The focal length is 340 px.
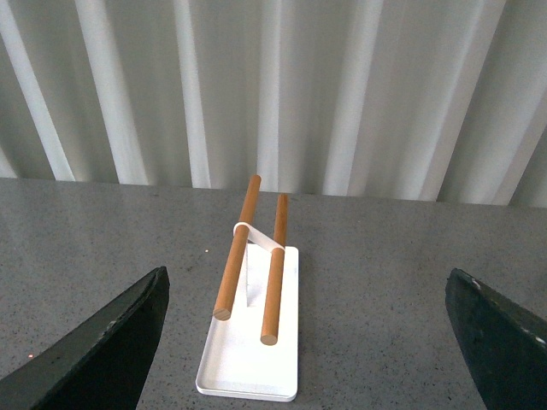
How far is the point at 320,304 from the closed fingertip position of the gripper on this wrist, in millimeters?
378

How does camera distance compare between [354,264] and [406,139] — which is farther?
[406,139]

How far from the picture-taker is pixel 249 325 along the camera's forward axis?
1.378ft

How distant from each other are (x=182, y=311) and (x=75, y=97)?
488 mm

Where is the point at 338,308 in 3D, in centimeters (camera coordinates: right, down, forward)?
(8.8, 13.2, 45.4)

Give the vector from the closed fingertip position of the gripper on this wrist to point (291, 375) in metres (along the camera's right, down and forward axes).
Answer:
(0.010, 0.156, 0.263)

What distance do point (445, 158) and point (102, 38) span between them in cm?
65.0

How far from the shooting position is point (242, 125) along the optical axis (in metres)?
0.67

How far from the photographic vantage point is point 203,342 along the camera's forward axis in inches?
15.76

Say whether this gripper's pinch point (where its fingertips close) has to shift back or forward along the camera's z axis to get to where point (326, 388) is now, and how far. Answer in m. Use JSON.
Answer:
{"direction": "forward", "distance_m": 0.256}

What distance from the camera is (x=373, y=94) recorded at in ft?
1.95

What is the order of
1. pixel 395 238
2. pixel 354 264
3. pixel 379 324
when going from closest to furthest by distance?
1. pixel 379 324
2. pixel 354 264
3. pixel 395 238

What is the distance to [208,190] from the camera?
72.7 centimetres

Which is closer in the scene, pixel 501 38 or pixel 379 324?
pixel 379 324

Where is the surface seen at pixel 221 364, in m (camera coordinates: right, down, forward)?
(-0.056, 0.170, 0.373)

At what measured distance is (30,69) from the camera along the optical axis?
58.6cm

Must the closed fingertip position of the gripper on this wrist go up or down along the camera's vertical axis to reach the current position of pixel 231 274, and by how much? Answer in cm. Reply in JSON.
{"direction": "down", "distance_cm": 3.6}

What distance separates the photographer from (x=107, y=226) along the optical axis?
594 millimetres

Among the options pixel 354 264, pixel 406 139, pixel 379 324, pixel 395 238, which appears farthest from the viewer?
pixel 406 139

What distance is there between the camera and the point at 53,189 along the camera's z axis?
0.70 metres

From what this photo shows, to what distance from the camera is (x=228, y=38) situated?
1.880 feet

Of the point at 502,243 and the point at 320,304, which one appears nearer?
the point at 320,304

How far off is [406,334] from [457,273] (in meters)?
0.37

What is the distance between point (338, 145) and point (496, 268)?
335mm

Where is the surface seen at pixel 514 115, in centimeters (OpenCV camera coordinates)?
(43.1, -16.8, 60.2)

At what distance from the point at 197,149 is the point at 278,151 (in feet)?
0.52

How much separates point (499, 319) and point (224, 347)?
35.8 cm
